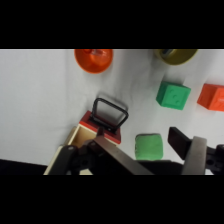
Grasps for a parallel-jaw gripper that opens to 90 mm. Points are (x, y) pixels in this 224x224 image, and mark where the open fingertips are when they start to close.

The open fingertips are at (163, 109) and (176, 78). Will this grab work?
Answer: Yes

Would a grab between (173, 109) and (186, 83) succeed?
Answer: Yes

